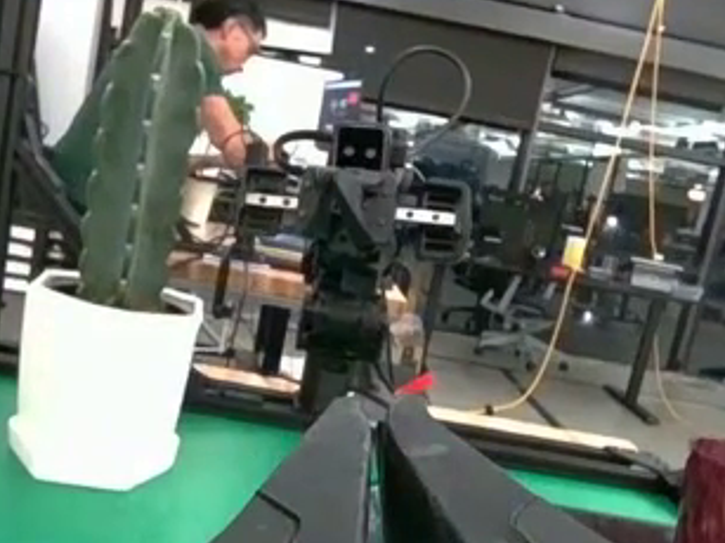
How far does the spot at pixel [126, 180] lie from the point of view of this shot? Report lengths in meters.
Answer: about 0.552 meters
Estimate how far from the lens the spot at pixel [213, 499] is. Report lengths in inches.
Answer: about 22.8 inches
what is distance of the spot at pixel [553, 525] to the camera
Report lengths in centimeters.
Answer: about 6.9 centimeters
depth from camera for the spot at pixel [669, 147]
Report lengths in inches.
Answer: about 209.3 inches
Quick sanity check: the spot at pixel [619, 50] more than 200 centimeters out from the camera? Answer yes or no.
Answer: yes
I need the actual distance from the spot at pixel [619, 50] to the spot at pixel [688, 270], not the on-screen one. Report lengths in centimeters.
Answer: about 155.4 centimeters
